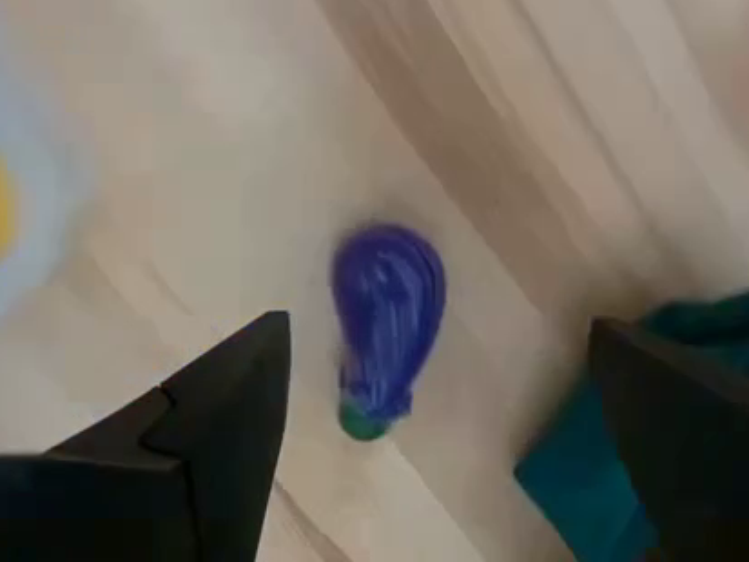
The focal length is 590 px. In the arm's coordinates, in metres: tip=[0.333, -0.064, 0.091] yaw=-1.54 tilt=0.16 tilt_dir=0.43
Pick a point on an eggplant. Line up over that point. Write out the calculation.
Eggplant: at (385, 318)
Where the gripper would land: (432, 254)
Error right in the picture ≈ -0.014 m
Error up in the picture ≈ -0.019 m
Picture right, in the arm's axes = (cos(yaw), sin(yaw)) = (cos(-1.54), sin(-1.54)) = (0.031, -1.000)
Picture up, in the arm's axes = (-sin(yaw), cos(yaw)) = (1.000, 0.031)
Move = error right × picture right + error up × picture up = -0.014 × (0.031, -1.000) + (-0.019) × (1.000, 0.031) = (-0.019, 0.013) m
New position = tip + move = (0.333, -0.064) + (-0.019, 0.013) = (0.314, -0.051) m
Distance to move = √((-0.019)² + 0.013²) = 0.023 m
Lined up already (within 0.02 m)? 0.023 ≥ 0.02, so no
